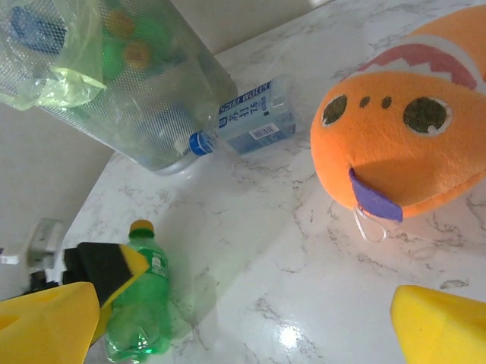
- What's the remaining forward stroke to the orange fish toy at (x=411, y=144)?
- I'd say 0.086 meters.
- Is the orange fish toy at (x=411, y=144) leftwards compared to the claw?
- no
